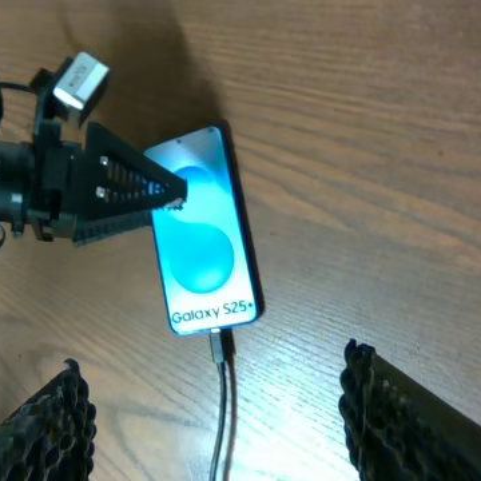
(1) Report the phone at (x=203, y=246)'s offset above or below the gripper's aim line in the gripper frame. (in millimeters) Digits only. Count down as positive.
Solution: 75
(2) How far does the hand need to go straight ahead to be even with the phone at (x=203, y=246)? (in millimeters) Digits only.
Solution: 233
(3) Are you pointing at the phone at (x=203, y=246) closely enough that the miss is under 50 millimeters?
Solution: No
